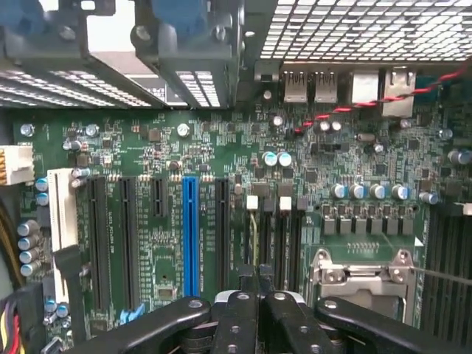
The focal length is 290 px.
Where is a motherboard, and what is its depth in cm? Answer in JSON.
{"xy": [169, 199], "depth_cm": 19.2}
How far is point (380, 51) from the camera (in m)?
0.131
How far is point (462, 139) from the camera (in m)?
0.190
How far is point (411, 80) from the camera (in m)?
0.156
